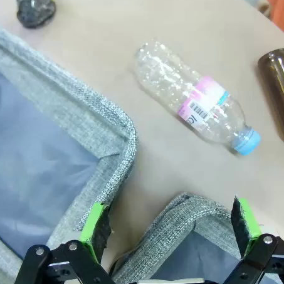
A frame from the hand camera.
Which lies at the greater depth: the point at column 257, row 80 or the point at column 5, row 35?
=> the point at column 257, row 80
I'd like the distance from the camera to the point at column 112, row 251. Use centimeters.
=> around 24.4 cm
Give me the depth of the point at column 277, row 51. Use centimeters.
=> around 24.3 cm
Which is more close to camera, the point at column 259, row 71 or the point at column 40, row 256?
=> the point at column 40, row 256
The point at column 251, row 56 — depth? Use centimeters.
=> around 29.1 cm
